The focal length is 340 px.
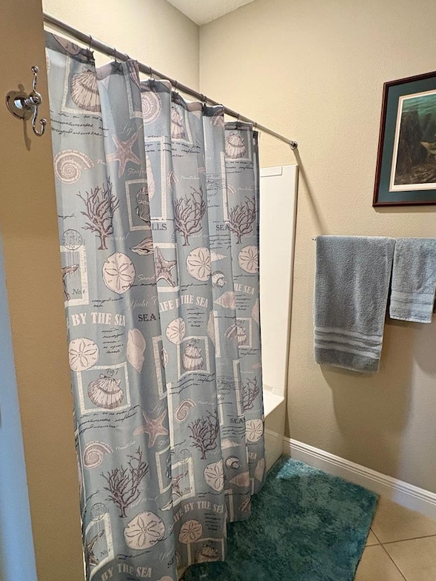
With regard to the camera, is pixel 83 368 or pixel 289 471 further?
pixel 289 471

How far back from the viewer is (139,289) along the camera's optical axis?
97cm

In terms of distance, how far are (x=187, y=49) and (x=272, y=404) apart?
206 cm

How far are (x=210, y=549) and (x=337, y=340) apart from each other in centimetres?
106

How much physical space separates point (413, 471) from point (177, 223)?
64.0 inches

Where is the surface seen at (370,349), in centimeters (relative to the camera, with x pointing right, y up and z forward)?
(72, -28, 158)

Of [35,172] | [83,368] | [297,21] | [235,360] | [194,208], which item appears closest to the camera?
[35,172]

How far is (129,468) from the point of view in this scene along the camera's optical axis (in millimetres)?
1017

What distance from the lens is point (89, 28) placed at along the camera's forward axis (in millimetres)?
1475

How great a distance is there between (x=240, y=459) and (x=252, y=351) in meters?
0.48

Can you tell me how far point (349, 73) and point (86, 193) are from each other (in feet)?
4.49

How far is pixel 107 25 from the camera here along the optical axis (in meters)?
1.53

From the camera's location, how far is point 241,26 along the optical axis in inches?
71.9

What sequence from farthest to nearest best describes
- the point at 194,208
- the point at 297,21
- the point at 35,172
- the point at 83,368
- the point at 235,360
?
1. the point at 297,21
2. the point at 235,360
3. the point at 194,208
4. the point at 83,368
5. the point at 35,172

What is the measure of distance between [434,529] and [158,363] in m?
1.57

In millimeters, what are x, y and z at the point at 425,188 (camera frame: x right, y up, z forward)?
(875, 430, 1427)

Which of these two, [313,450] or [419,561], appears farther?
[313,450]

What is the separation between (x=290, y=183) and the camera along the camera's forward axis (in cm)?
178

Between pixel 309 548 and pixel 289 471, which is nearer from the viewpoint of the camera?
pixel 309 548

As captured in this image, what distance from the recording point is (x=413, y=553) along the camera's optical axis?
142cm

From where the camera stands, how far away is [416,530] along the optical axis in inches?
60.3

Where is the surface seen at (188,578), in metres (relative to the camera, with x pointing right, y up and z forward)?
(-0.12, -1.15, 1.33)

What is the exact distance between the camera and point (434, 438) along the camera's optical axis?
60.8 inches
